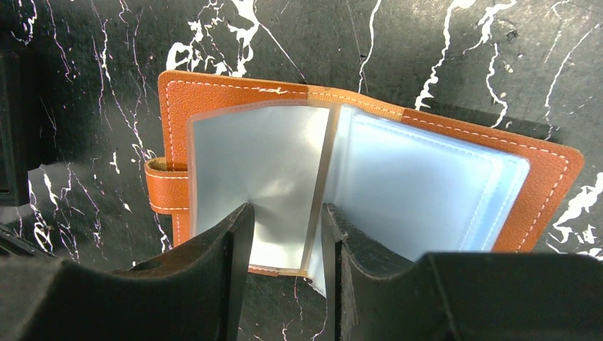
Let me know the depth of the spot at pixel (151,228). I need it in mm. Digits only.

223

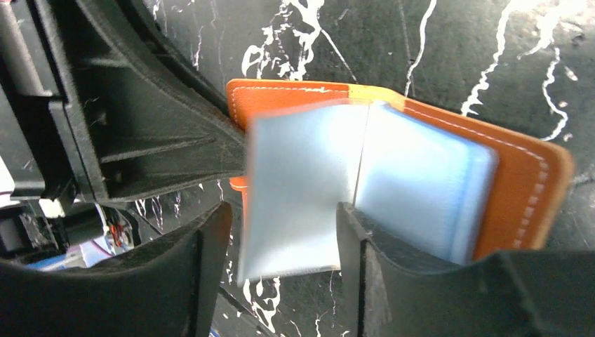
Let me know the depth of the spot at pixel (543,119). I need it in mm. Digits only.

102

